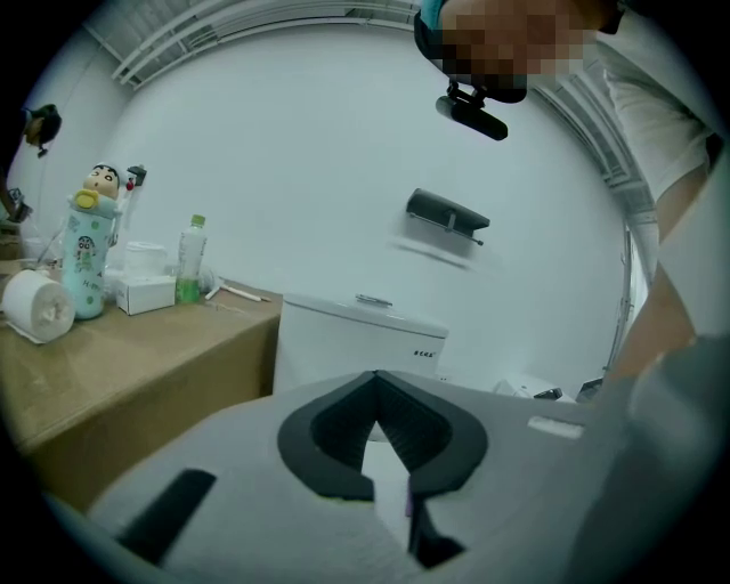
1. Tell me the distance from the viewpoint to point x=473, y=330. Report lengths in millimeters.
about 634 mm
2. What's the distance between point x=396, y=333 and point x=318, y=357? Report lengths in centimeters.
about 16.8 cm
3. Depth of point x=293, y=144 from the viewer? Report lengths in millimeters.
about 519 mm
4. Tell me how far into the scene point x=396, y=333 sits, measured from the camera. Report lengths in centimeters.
about 33.8 cm
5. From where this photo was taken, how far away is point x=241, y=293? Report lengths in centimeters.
about 44.0 cm
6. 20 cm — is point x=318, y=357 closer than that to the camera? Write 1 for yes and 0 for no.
0
